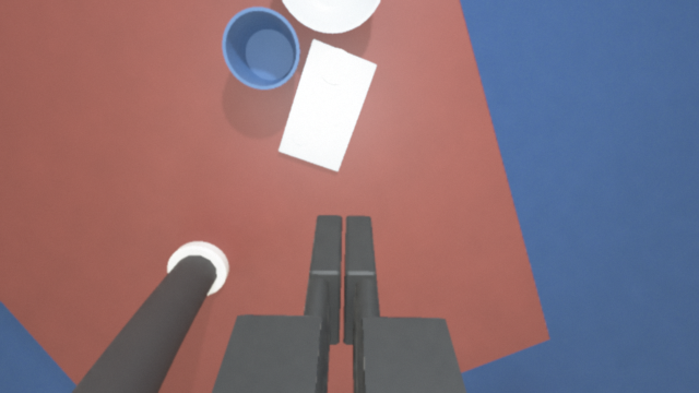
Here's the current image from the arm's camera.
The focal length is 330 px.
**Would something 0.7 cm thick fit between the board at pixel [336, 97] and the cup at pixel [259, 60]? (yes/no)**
yes

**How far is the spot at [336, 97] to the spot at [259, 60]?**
11.7 cm

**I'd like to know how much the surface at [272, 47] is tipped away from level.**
0 deg

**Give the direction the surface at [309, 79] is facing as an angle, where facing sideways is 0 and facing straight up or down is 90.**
90 deg

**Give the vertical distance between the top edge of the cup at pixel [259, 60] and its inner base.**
6.2 cm

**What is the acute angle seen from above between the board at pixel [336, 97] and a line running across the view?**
70 deg

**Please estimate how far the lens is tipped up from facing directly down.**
18 deg

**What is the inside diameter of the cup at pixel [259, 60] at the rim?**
8.3 cm

